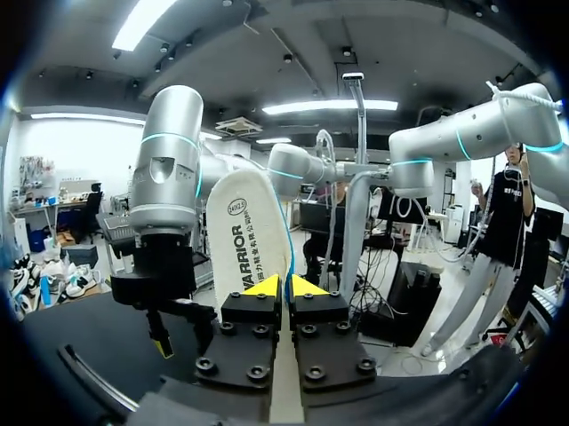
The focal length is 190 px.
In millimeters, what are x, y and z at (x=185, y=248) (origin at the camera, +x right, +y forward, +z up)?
(-125, 205, -49)

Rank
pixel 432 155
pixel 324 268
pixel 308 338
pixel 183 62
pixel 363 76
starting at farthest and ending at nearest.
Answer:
pixel 183 62 → pixel 324 268 → pixel 363 76 → pixel 432 155 → pixel 308 338

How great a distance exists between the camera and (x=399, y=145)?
1.317ft

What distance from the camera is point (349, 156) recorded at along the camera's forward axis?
544.5cm

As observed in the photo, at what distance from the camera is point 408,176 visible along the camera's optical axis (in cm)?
40.5

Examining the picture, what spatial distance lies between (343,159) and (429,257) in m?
3.863

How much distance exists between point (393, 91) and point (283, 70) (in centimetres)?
238.3

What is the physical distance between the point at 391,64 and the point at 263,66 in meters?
2.334

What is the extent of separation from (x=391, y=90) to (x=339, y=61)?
55.64 inches

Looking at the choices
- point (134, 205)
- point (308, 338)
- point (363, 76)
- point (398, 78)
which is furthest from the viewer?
point (398, 78)

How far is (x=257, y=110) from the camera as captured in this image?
456.5 centimetres

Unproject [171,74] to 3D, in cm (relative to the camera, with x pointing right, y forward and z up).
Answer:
(-227.6, 247.5, 264.4)

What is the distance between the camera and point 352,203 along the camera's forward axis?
0.891 meters

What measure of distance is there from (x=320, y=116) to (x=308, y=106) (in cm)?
173.4

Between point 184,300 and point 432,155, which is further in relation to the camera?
point 432,155

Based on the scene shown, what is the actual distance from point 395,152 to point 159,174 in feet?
1.690

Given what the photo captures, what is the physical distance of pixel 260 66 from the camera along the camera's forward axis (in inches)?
108.49

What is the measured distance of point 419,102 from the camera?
3.058 meters

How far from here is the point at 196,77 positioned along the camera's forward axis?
2.851 m

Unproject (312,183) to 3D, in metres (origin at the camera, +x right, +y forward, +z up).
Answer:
(0.115, 0.817, 0.111)

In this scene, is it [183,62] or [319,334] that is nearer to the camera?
[319,334]

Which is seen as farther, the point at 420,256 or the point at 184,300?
the point at 420,256

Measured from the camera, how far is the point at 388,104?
244.0 centimetres
